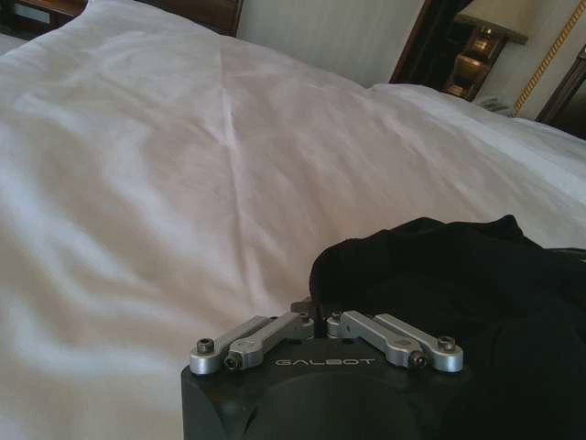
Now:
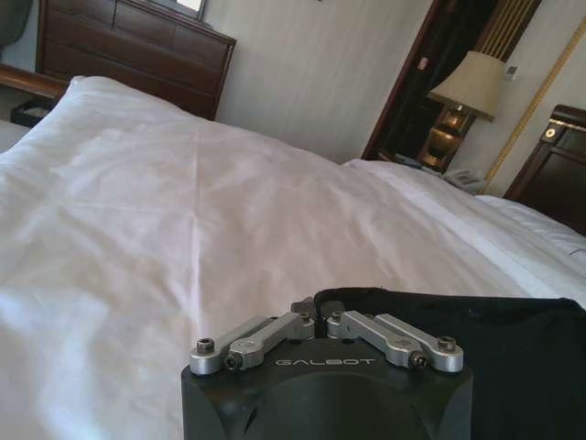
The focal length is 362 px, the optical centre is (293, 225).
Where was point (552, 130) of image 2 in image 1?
out of view
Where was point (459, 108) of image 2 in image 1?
[489, 31]
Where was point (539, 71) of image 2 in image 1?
out of view
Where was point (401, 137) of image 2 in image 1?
[425, 74]
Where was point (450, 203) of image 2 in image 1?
[476, 115]
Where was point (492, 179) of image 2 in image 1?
[521, 106]
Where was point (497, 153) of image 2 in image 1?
[529, 78]
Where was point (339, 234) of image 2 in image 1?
[363, 123]
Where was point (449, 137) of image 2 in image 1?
[477, 63]
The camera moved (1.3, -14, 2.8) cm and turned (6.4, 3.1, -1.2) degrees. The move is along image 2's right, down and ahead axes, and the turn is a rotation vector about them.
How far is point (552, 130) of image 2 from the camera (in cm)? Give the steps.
Match in image 1: out of view, so can't triangulate
Depth by eye ≈ 184.6 cm
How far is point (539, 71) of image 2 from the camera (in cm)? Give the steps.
Match in image 1: out of view, so can't triangulate
Depth by eye ≈ 204.7 cm
